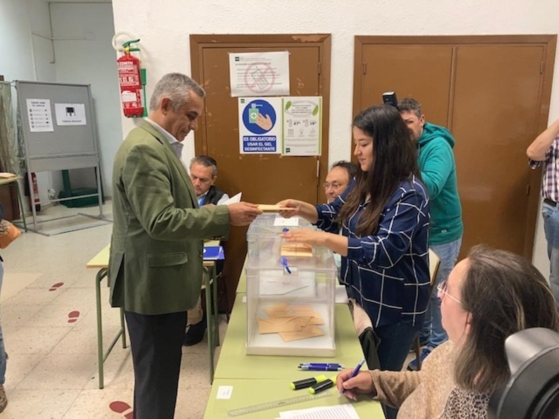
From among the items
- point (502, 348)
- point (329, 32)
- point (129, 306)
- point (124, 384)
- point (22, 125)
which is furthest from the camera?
point (22, 125)

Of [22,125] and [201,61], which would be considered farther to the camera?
[22,125]

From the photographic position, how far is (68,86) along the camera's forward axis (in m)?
6.04

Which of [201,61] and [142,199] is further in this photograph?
[201,61]

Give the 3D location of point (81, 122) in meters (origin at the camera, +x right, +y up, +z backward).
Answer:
(-2.76, 1.21, -6.16)

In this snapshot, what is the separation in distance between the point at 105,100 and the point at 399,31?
5582 mm

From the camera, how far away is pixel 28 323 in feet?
10.6

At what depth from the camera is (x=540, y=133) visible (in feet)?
9.87

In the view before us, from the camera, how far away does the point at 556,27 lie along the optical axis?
292cm

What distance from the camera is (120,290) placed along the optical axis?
167 centimetres

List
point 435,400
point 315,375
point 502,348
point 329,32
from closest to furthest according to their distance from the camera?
point 502,348 → point 435,400 → point 315,375 → point 329,32

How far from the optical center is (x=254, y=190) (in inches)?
126

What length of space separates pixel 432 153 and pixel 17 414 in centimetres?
256

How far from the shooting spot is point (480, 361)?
834 millimetres

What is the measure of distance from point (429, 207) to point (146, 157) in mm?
1011

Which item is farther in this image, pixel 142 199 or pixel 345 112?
pixel 345 112

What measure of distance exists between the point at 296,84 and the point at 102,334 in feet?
7.06

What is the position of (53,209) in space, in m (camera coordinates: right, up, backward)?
(-3.50, 0.00, -6.87)

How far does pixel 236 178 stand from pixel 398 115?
5.76 ft

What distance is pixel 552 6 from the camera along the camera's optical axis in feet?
9.48

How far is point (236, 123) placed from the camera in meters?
3.09

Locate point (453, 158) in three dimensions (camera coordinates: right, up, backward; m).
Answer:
(0.96, 0.28, -2.44)

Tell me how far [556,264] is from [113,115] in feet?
21.7
